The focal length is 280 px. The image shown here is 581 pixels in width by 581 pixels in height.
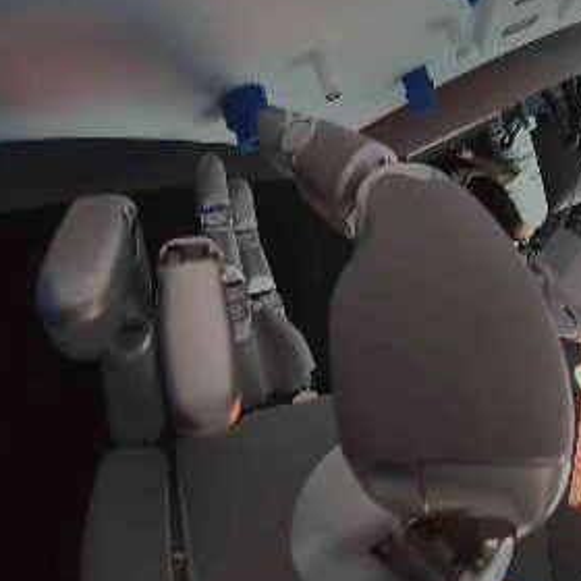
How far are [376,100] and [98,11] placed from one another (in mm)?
196

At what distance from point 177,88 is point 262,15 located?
4.3 cm

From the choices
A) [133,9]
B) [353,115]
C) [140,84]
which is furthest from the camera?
[353,115]

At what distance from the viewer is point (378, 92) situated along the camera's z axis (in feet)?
0.578

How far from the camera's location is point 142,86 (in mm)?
85

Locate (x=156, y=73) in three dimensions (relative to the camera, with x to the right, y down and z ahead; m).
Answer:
(-0.051, -0.061, 0.083)

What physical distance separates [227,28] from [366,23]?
63 mm

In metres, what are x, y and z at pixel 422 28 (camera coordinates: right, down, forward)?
(0.067, -0.107, 0.106)

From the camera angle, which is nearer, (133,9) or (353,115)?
(133,9)

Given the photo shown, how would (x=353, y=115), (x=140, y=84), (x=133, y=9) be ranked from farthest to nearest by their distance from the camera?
1. (x=353, y=115)
2. (x=140, y=84)
3. (x=133, y=9)

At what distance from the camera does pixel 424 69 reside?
150 mm

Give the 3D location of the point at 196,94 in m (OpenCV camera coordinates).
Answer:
(-0.043, -0.067, 0.106)

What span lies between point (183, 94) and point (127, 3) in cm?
5.2

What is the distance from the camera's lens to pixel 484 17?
0.312 feet

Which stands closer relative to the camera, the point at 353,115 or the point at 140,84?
the point at 140,84

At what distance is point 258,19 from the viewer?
7.7 centimetres

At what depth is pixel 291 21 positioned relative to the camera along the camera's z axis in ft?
0.272

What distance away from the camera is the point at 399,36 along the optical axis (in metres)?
0.110

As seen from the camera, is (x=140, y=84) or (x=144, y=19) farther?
(x=140, y=84)

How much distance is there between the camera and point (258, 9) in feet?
0.237

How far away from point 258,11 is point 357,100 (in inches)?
5.03

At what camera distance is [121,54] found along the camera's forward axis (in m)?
0.067
